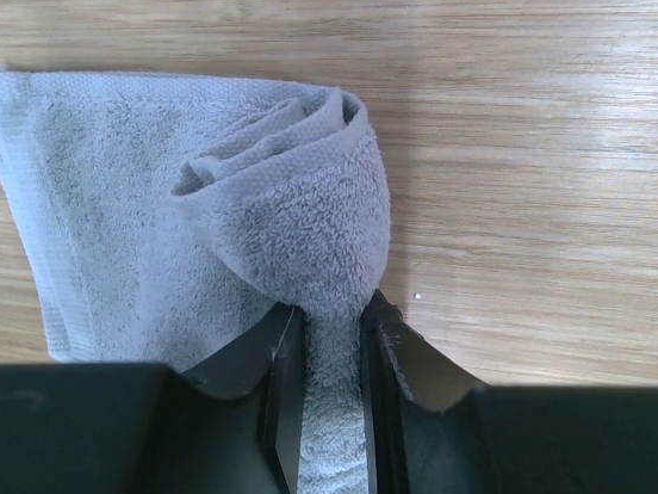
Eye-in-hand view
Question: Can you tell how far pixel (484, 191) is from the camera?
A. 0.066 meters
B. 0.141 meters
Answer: B. 0.141 meters

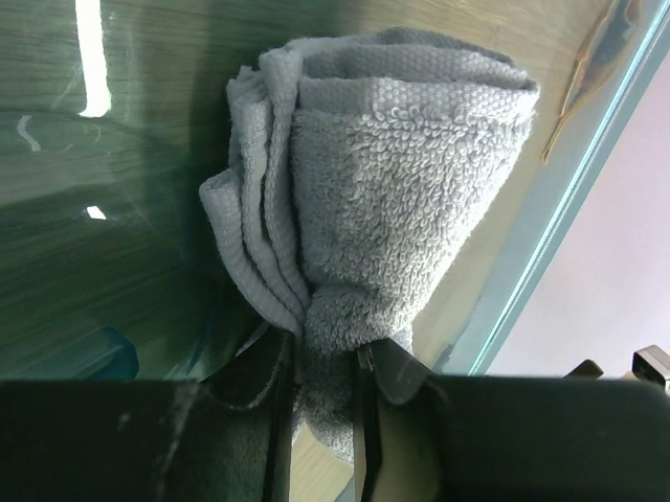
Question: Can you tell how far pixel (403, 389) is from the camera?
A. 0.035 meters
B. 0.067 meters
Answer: B. 0.067 meters

